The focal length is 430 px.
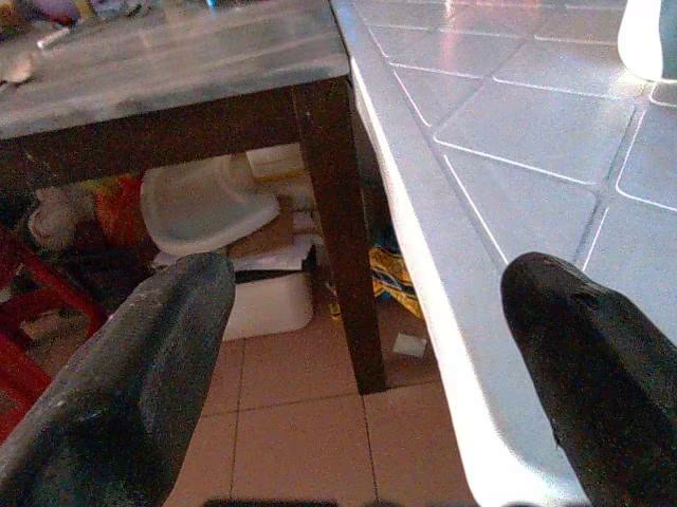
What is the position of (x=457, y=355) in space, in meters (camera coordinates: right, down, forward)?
(0.043, 0.038, 0.159)

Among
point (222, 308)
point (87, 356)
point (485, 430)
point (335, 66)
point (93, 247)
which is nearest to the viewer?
point (87, 356)

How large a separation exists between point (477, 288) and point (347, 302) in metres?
0.526

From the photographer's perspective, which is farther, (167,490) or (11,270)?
(11,270)

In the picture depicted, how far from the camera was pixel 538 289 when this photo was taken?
0.290 ft

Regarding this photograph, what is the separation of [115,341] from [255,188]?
0.968m

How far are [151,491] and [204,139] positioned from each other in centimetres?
44.6

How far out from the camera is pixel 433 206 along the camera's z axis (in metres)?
0.221

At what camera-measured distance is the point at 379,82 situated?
35.8 cm

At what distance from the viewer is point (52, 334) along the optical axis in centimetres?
106.1

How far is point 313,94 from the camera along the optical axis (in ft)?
1.422

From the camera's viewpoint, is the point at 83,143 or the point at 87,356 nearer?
the point at 87,356

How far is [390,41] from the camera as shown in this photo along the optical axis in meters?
0.436

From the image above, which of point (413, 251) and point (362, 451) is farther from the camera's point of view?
point (362, 451)

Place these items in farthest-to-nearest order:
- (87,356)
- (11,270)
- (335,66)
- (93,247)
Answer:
(93,247) > (11,270) > (335,66) > (87,356)

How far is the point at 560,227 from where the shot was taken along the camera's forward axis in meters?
0.194

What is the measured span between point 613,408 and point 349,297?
2.038ft

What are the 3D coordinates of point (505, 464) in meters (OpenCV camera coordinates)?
(0.050, 0.065, 0.130)

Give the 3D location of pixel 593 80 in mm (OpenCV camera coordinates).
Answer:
(178, -121, 301)

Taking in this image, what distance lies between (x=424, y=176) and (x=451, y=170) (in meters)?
0.015

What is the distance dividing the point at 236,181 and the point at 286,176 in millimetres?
119

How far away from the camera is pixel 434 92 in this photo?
327 millimetres

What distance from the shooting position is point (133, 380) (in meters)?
0.061
